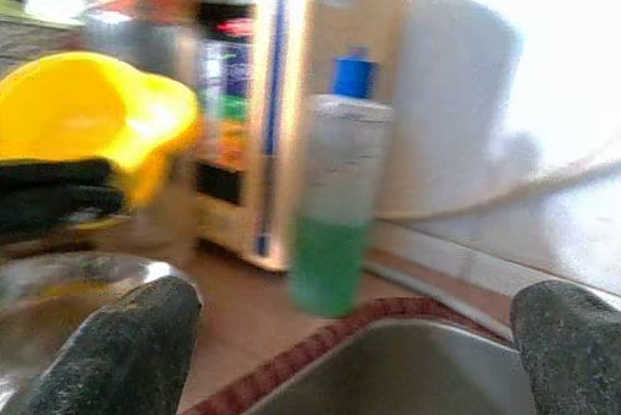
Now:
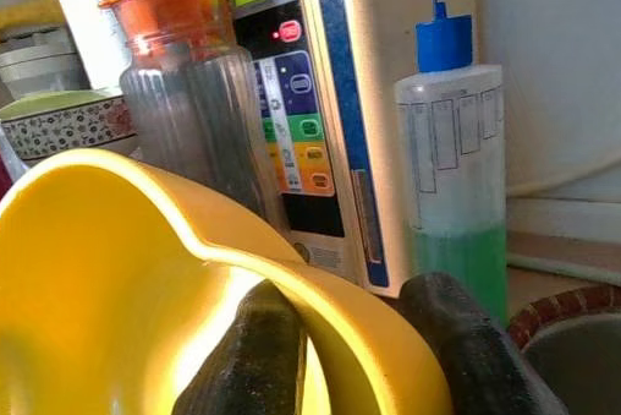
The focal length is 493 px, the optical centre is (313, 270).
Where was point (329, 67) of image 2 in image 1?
[265, 67]
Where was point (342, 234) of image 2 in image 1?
[241, 205]
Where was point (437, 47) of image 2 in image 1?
[349, 78]
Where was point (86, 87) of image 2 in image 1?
[21, 2]
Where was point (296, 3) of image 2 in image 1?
[254, 7]
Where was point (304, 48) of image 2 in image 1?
[253, 44]
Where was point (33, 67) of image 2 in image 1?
out of view
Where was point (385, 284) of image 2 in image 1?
[265, 256]
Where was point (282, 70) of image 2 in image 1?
[228, 55]
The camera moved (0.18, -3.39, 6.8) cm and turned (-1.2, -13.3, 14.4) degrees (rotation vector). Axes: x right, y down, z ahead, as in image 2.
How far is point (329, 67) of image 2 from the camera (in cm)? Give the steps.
Same point in image 1: (265, 67)
Lens distortion: small
With the camera's turn undone = (265, 67) rotated by (1.2, 13.3, -14.4) degrees = (328, 61)
Parallax in y = 61 - 67 = -6 px, too small to triangulate
Estimated depth ≈ 30.6 cm
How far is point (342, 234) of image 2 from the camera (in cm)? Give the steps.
Same point in image 1: (241, 205)
Lens distortion: small
With the camera's turn undone = (241, 205) rotated by (1.2, 13.3, -14.4) degrees = (340, 201)
Parallax in y = 201 - 234 = -33 px
Pixels from centre = 201 - 270 = -69 px
Depth = (focal length * move down - pixels from centre * move ahead) / parallax = (493 * (-3.39) - (-69) * 6.8) / (-33) = (-1671.27 - (-469.2)) / (-33) = -1202.07 / (-33) = 36.4 cm
